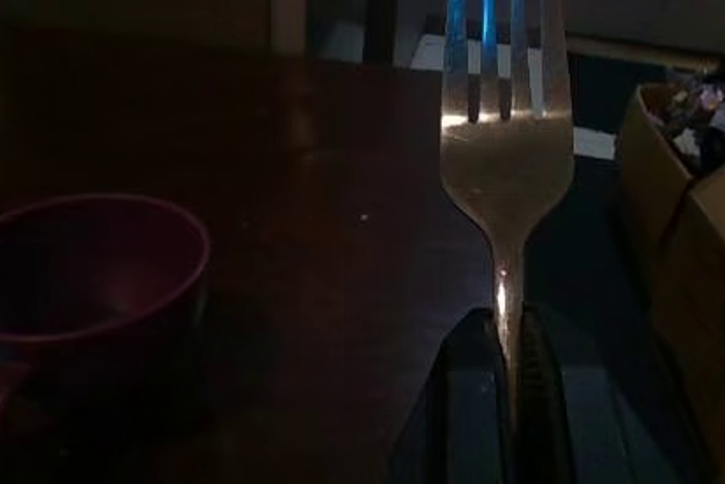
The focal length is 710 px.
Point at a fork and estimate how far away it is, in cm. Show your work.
Location: (505, 155)
Edges: (442, 174), (571, 174)
Size in the image = 571 - 442 = 129 px
Physical size ≈ 2.2 cm
Depth = focal length × physical size / size in the image = 710 × 2.2 / 129 = 12.1 cm
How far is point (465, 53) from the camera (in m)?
0.136
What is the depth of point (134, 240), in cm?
31.3
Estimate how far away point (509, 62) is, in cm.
13.6
